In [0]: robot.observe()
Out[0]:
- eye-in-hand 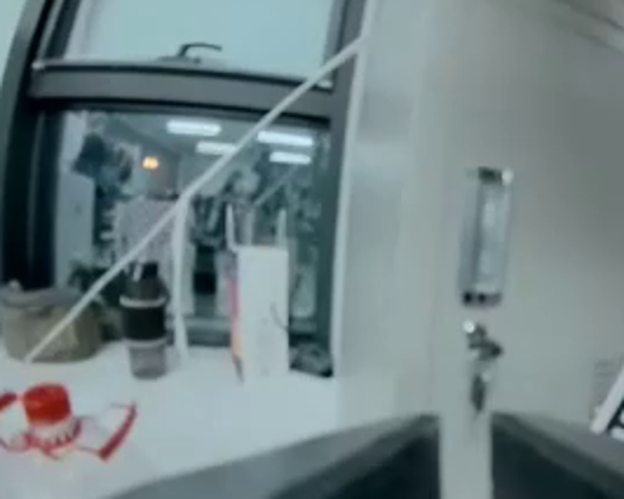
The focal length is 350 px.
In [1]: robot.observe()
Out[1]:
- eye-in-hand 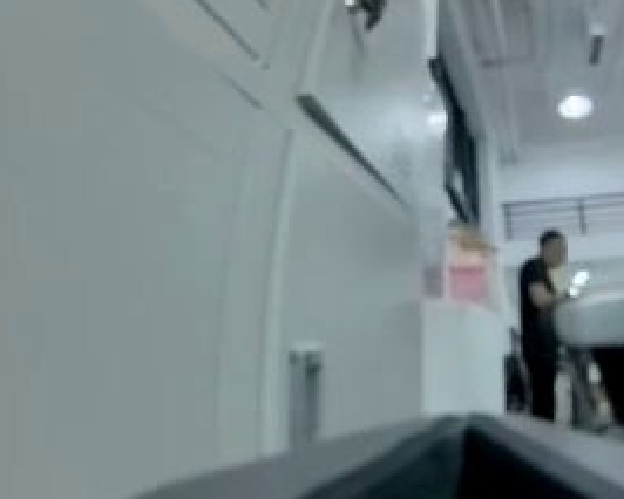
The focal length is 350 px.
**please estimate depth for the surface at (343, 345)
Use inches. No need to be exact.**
11 inches.

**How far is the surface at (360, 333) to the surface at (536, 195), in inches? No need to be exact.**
247 inches.

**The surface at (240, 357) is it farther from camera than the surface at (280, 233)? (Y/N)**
N.

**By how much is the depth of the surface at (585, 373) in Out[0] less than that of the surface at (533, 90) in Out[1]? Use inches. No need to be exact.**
164 inches.

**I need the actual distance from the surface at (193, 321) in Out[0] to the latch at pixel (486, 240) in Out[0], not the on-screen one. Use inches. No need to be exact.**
36 inches.

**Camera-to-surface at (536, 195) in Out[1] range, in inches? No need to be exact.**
206 inches.

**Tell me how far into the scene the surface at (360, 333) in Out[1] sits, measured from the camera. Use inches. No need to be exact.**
12 inches.

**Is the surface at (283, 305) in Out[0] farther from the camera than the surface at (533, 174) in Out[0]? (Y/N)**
Y.

